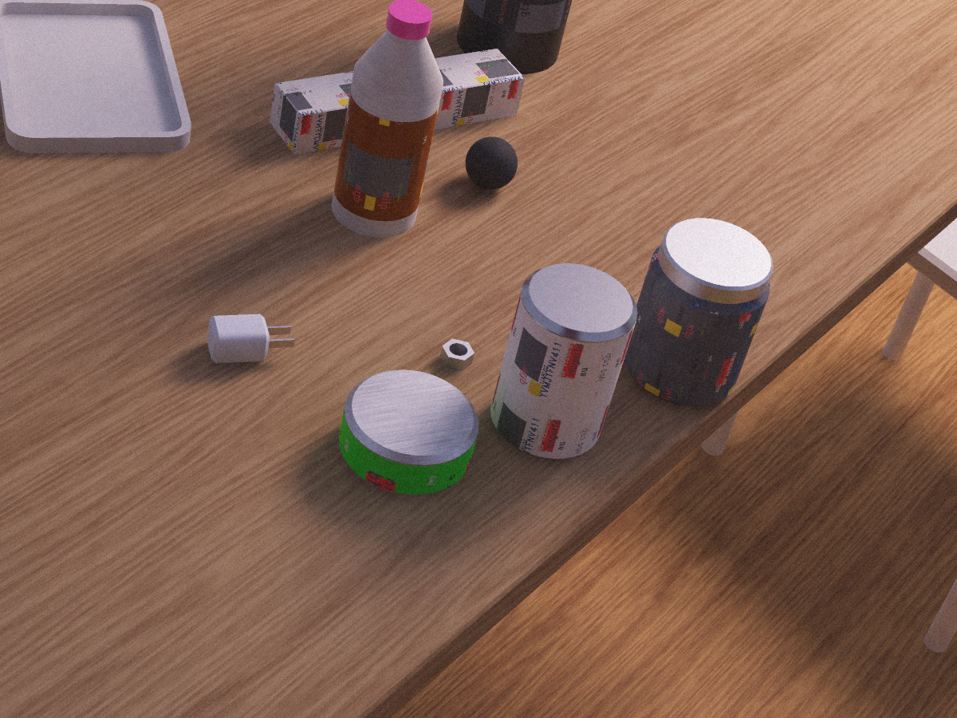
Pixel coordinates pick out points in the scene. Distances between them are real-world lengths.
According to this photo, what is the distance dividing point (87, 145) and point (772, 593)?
45.64 inches

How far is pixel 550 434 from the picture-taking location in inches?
45.24

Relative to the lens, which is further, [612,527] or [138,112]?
[612,527]

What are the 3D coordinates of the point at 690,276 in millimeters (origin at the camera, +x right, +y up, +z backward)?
(137, 53, -1167)

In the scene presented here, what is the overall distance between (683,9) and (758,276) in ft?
1.76

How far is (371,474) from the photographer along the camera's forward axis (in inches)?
43.79

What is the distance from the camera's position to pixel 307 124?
1.35m

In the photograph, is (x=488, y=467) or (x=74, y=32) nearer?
(x=488, y=467)

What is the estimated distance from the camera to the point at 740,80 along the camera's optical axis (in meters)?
1.57

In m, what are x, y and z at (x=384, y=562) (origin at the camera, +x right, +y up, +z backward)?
(-0.056, -0.121, -1.077)

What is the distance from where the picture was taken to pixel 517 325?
1.12 metres

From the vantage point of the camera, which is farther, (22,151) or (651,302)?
(22,151)

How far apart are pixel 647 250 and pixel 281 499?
1.297 ft

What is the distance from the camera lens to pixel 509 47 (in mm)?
1492

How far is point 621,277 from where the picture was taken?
1328 mm

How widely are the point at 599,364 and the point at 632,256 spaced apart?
0.25 meters

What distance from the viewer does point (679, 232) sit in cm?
119.9
